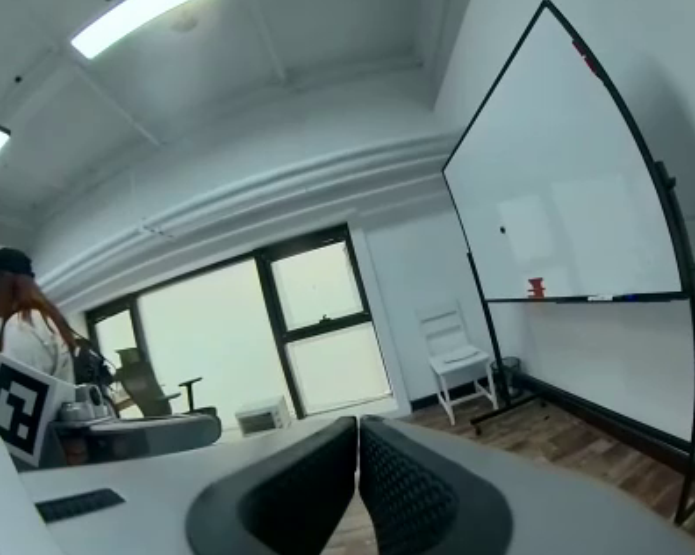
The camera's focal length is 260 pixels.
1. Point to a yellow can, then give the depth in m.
I'd need a view that shows the yellow can, and this one doesn't.
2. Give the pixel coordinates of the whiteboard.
(581,206)
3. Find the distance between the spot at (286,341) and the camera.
Roughly 2.49 m.
